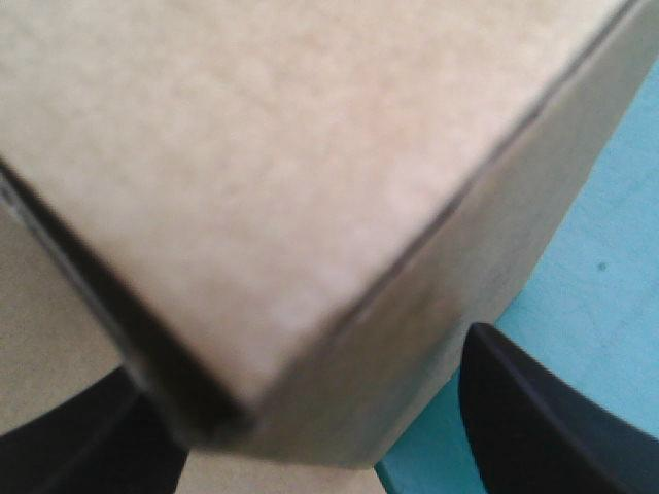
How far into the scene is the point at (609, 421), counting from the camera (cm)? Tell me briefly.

From the lens, the point at (609, 421) is about 8.0cm away.

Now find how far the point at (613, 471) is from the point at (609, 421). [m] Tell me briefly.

Measured in 3D, the distance from the point at (609, 421) to the point at (613, 471) is 0.016m.

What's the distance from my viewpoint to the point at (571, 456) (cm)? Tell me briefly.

Relative to the camera, the point at (571, 456) sits at a depth of 7.1cm.

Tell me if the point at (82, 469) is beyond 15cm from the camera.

No

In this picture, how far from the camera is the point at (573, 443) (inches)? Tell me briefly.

The camera is separated from the point at (573, 443) by 2.9in.

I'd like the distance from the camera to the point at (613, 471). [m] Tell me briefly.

Relative to the camera, the point at (613, 471) sits at a depth of 0.065m.

